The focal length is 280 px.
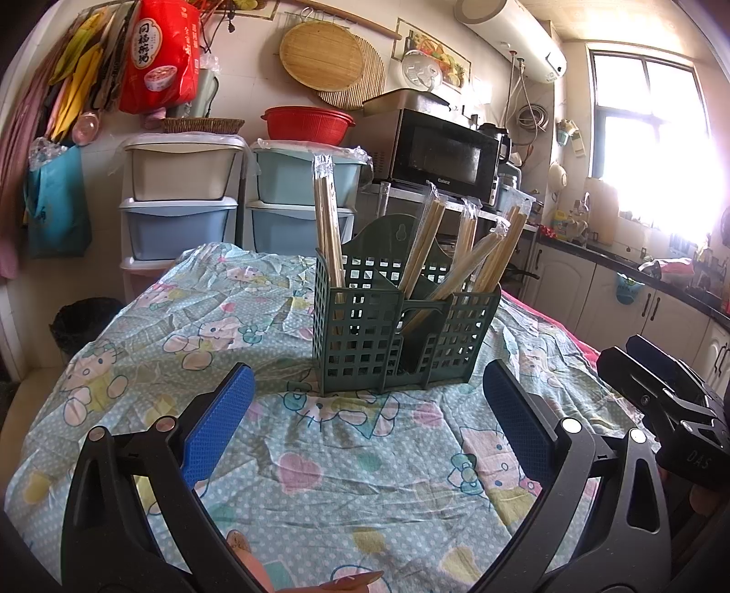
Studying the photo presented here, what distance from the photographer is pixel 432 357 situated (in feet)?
0.87

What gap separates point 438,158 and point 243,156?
0.61 meters

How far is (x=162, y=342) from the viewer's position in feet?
0.83

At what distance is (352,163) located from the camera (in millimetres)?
750

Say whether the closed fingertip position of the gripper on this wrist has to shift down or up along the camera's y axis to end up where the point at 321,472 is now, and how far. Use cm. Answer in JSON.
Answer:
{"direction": "down", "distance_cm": 9.0}

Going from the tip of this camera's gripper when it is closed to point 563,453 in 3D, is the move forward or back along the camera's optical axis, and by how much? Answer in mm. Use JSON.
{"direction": "back", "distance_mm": 77}

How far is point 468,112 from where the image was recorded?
1.35m

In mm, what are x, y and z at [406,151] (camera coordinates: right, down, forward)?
(137, -450, 821)

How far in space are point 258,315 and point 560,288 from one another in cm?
163.1

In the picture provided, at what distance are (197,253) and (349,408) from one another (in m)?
0.51

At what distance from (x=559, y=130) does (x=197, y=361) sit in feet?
7.70

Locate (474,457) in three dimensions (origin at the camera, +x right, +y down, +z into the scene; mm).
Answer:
(89, 135, 187)

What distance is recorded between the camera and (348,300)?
0.22 metres

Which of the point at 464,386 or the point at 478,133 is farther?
the point at 478,133

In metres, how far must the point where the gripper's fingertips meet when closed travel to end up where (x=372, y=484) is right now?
0.10

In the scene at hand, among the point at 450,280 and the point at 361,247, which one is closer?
the point at 450,280

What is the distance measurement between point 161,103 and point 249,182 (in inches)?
17.08

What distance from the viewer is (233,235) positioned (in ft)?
2.43

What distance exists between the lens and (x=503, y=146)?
1101mm

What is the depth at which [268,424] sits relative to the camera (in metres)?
0.19

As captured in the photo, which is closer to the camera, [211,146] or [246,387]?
[246,387]

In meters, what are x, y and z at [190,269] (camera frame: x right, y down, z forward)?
(-0.342, -0.043, 0.481)

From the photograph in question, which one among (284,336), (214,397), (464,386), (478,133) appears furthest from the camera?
(478,133)

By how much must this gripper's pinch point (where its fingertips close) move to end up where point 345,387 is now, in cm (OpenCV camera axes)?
(-1.7, 5.4, 11.9)

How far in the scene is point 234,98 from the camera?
77.2cm

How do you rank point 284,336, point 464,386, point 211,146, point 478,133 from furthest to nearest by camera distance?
point 478,133 > point 211,146 > point 284,336 > point 464,386

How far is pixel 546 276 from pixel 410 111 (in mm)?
1251
